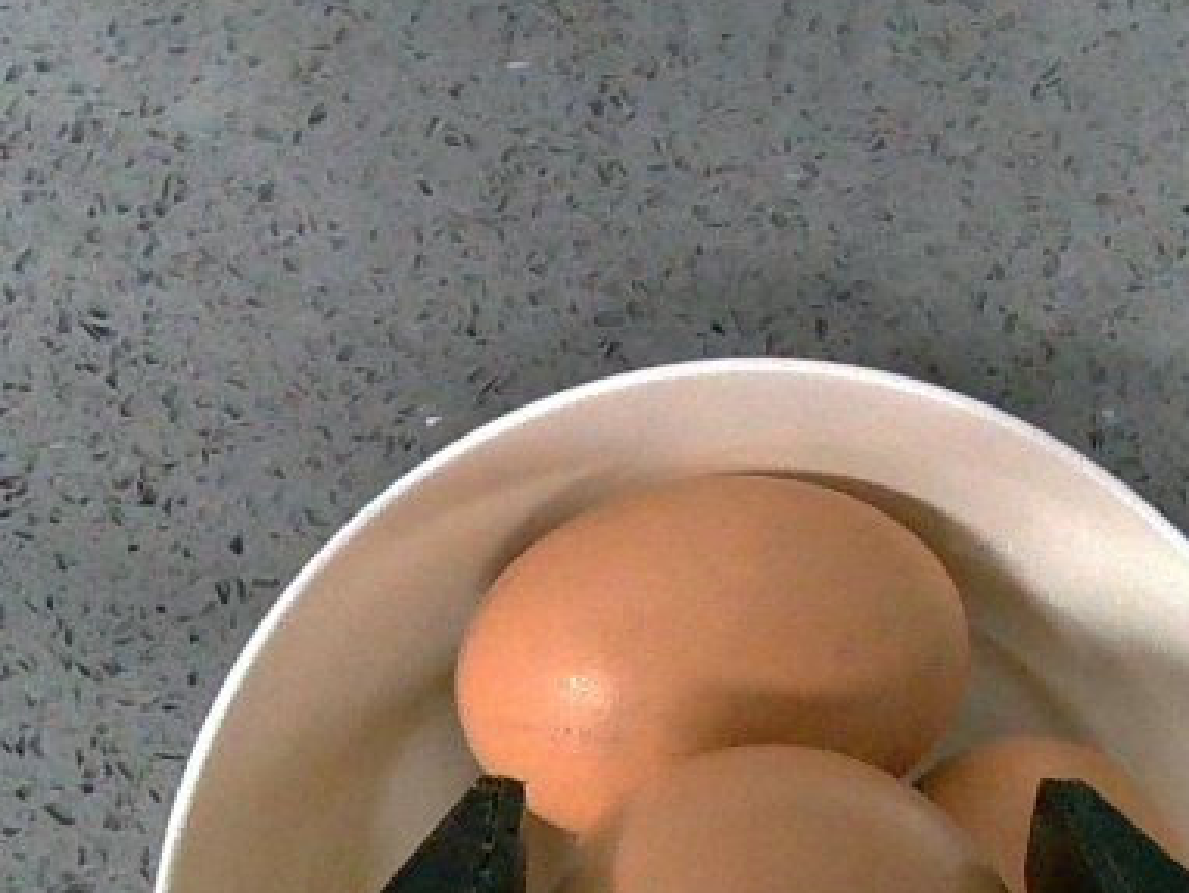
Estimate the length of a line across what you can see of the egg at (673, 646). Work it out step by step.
Actual size ≈ 5.6 cm
Opposite edges: (457, 686), (956, 595)
Apparent size = √((956 - 457)² + (686 - 595)²) = 507 px
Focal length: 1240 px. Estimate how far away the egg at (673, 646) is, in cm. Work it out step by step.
Depth = focal length × actual size / apparent size = 1240 × 5.6 / 507 = 13.7 cm
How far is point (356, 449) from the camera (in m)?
0.173
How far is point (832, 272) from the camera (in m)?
0.178
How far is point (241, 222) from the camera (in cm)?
17.9
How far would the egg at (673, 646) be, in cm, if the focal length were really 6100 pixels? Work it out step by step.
Depth = focal length × actual size / apparent size = 6100 × 5.6 / 507 = 67.4 cm
